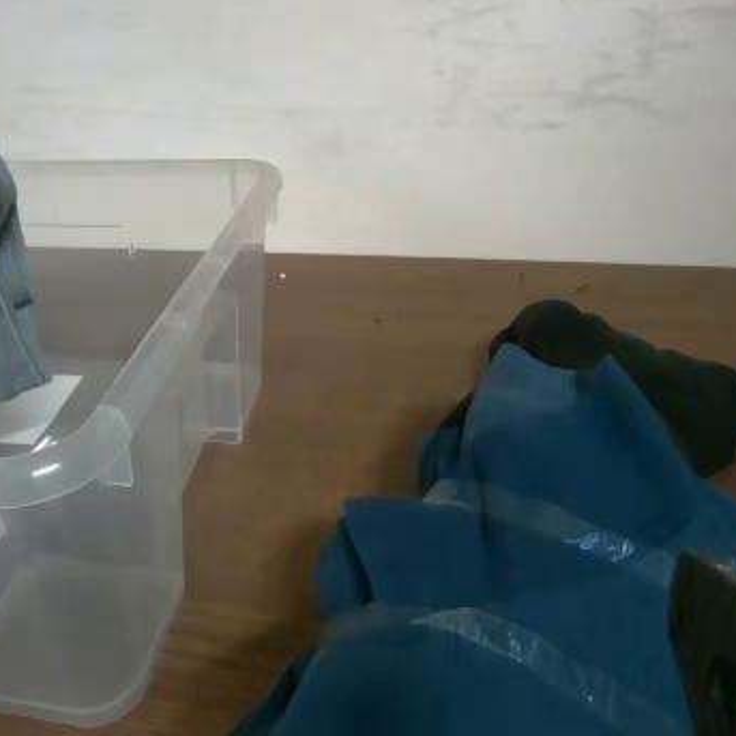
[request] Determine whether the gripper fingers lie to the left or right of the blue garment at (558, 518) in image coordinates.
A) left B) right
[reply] A
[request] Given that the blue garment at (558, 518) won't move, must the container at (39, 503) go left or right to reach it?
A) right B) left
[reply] A
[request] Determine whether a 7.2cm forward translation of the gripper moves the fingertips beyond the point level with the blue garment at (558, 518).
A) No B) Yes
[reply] A
